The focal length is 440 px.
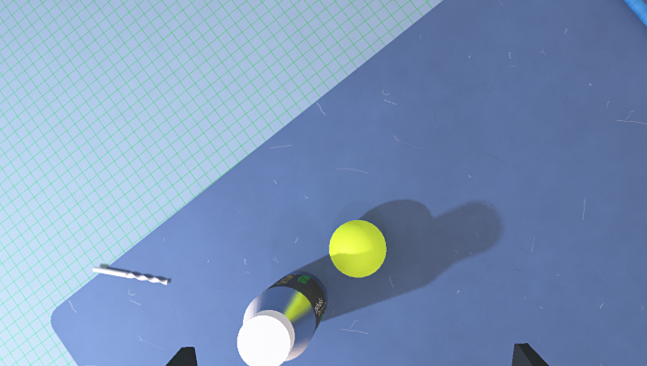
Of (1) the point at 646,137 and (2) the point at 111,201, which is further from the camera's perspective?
(2) the point at 111,201

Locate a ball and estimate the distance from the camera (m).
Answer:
(357, 249), 0.311 m

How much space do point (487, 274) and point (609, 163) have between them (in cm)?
12.6

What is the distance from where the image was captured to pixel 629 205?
32.8 cm

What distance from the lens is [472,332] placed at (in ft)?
1.11

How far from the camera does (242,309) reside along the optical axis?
0.36 meters

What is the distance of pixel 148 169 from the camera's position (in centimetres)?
38.1

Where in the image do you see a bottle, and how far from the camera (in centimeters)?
(282, 320), 25.0 centimeters

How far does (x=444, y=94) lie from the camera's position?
1.148ft

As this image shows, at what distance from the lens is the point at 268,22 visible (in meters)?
0.37

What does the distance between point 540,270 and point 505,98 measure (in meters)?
0.14

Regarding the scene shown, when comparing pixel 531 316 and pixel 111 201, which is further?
pixel 111 201

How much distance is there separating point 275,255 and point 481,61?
0.744 feet

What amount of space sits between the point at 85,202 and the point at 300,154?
19.0 cm

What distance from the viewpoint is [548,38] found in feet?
1.12

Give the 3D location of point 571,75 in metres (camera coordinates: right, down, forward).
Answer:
(0.193, -0.083, 0.338)

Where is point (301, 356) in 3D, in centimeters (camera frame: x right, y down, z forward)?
(-1.8, 13.9, 35.5)

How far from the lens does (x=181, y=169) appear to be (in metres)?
0.38

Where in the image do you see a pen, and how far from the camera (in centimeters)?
(637, 5), 32.7 centimeters
